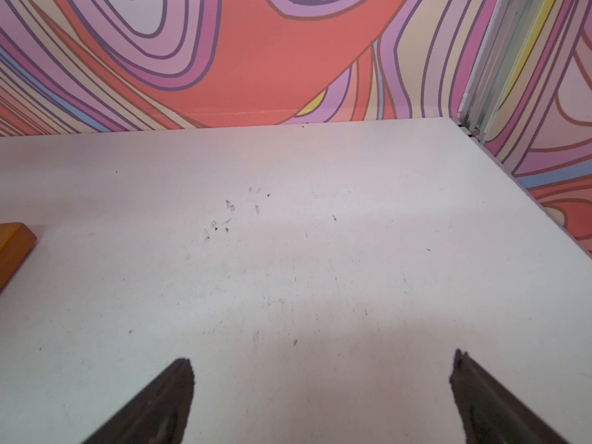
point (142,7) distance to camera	33.0 cm
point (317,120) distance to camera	42.0 cm
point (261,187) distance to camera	29.0 cm
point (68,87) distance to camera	38.1 cm
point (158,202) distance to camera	28.1 cm
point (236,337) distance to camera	18.3 cm
